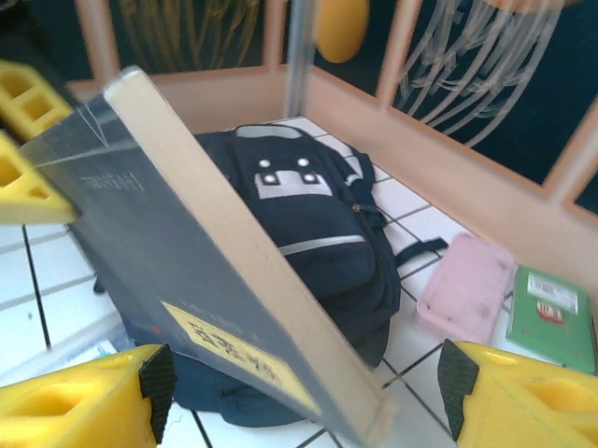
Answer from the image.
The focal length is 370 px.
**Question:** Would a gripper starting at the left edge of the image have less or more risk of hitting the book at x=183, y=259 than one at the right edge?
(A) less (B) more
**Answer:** (B)

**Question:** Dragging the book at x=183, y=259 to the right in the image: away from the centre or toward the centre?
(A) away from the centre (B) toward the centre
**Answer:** (B)

